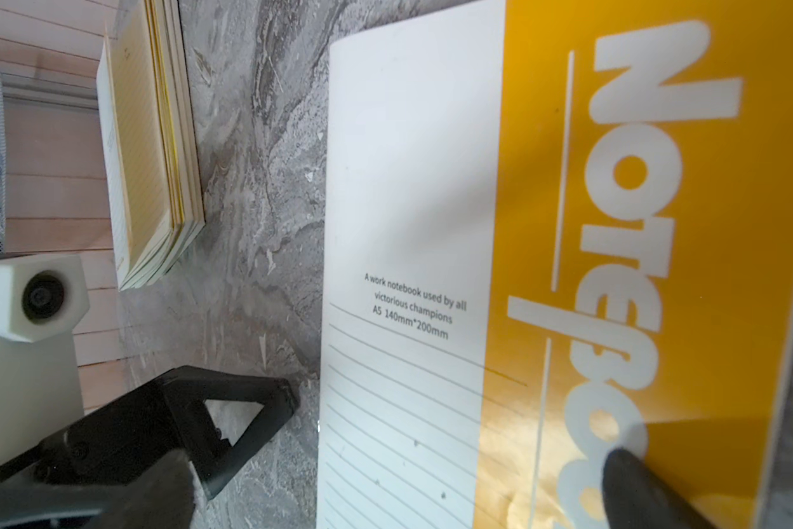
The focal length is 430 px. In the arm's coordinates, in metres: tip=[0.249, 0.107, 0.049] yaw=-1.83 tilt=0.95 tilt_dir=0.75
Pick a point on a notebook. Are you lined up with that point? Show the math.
Notebook: pixel (411, 188)
Spot straight below the gripper: (513, 424)
Error right in the image ≈ -0.042 m
Error up in the image ≈ 0.064 m
Image right, in the arm's axes = (cos(yaw), sin(yaw)) = (cos(-1.83), sin(-1.83)) = (-0.256, -0.967)
Image up, in the arm's axes = (-sin(yaw), cos(yaw)) = (0.967, -0.256)
Move = error right × image right + error up × image up = -0.042 × (-0.256, -0.967) + 0.064 × (0.967, -0.256) = (0.073, 0.024) m
Target = tip + move = (0.249, 0.107) + (0.073, 0.024) = (0.322, 0.131) m
Distance to move = √(0.073² + 0.024²) = 0.077 m
Lined up (within 0.02 m)? 0.077 ≥ 0.02, so no
